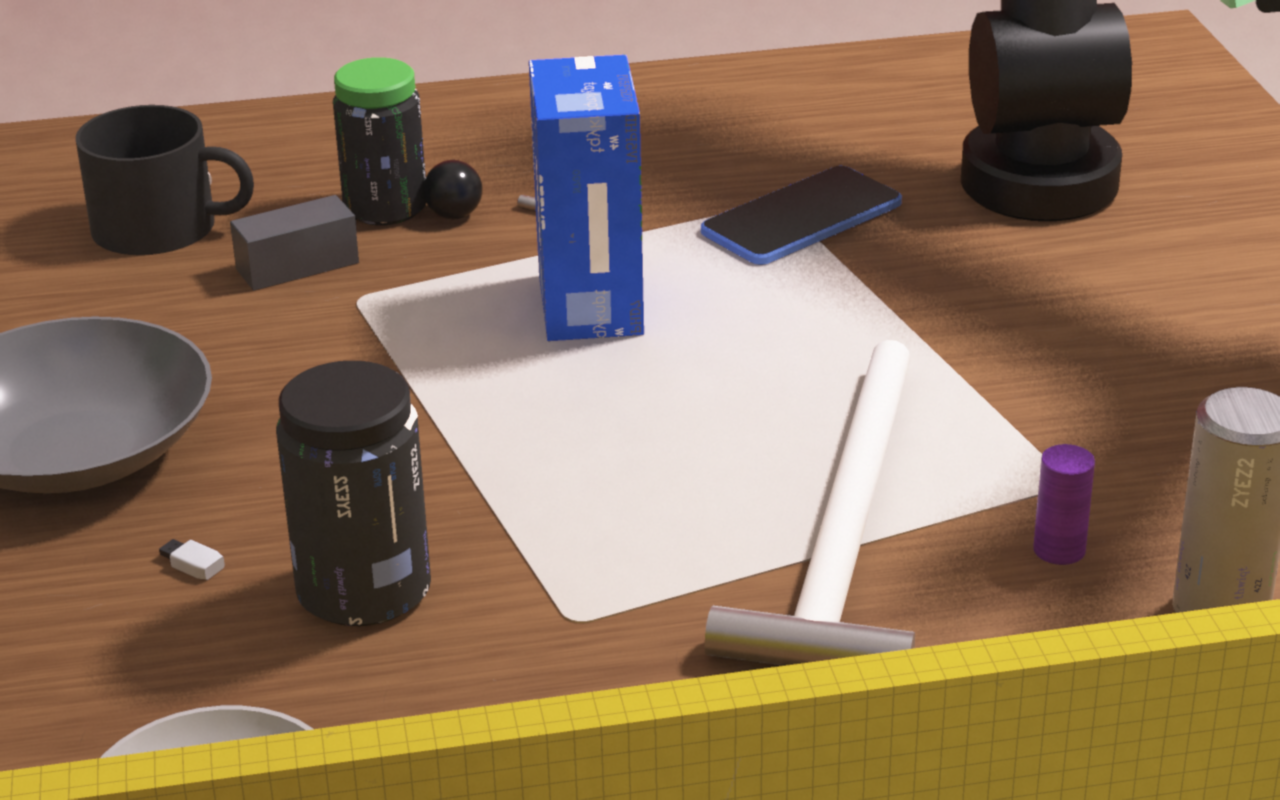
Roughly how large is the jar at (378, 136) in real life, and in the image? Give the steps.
Actual span ≈ 11.8 cm
Endpoints: (373, 58), (385, 224)
Span in pixels = √((385 − 373)² + (224 − 58)²) = 166 px
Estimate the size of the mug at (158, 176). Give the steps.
Actual span ≈ 11.5 cm
Endpoints: (84, 189), (246, 163)
Span in pixels = √((246 − 84)² + (189 − 163)²) = 164 px
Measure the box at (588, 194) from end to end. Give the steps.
Actual span ≈ 18.3 cm
Endpoints: (582, 57), (596, 337)
Span in pixels = √((596 − 582)² + (337 − 57)²) = 280 px
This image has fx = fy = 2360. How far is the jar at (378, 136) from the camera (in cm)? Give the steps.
Depth = focal length × actual span / span in pixels = 2360 × 11.8 / 166 = 167.8 cm
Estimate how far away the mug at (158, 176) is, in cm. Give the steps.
Depth = focal length × actual span / span in pixels = 2360 × 11.5 / 164 = 165.5 cm
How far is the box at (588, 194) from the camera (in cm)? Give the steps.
Depth = focal length × actual span / span in pixels = 2360 × 18.3 / 280 = 154.2 cm
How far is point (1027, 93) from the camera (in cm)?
164.6
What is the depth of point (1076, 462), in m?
1.323
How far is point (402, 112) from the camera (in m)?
1.661
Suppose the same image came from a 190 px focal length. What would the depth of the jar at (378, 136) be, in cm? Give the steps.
Depth = focal length × actual span / span in pixels = 190 × 11.8 / 166 = 13.5 cm
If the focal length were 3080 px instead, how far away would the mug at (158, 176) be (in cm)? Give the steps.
Depth = focal length × actual span / span in pixels = 3080 × 11.5 / 164 = 216.0 cm
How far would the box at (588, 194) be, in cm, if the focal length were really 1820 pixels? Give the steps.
Depth = focal length × actual span / span in pixels = 1820 × 18.3 / 280 = 119.0 cm
